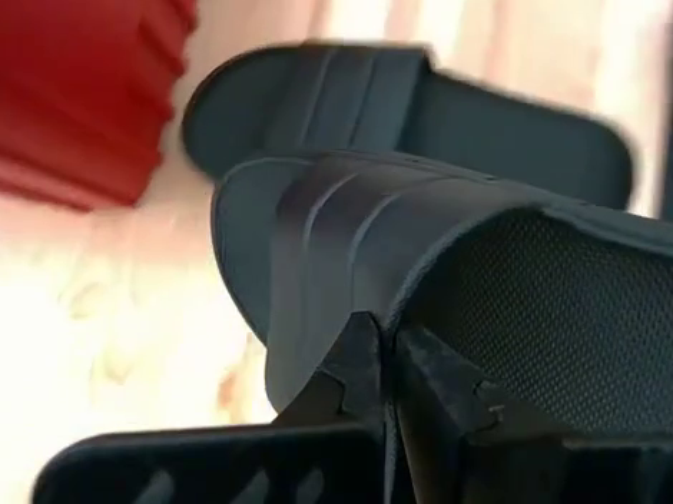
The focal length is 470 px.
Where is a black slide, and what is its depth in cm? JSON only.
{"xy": [312, 96], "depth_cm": 23.7}
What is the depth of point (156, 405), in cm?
27.6
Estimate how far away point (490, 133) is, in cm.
25.8
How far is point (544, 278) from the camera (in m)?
0.141
